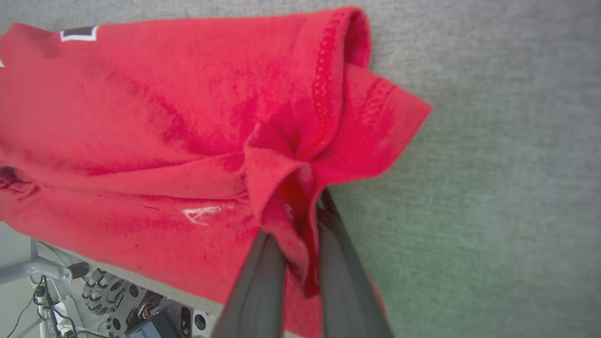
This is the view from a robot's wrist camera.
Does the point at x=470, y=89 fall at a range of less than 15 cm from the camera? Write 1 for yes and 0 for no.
1
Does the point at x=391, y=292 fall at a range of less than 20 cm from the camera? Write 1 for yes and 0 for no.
1
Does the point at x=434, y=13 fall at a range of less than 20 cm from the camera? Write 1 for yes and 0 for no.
1
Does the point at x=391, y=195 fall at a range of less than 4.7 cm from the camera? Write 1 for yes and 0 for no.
0
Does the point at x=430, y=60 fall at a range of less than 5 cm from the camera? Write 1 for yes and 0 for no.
0
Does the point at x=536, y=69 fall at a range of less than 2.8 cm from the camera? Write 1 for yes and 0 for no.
0
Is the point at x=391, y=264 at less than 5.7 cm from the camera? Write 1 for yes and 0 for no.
0
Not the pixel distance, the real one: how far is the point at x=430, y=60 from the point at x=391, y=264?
7.6 cm
